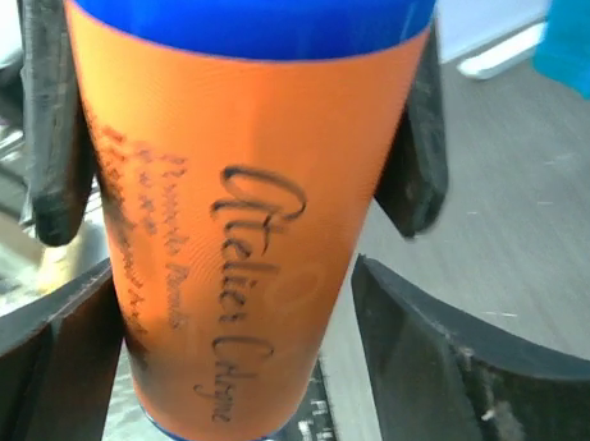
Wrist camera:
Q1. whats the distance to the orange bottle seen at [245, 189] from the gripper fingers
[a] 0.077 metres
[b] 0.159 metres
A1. a

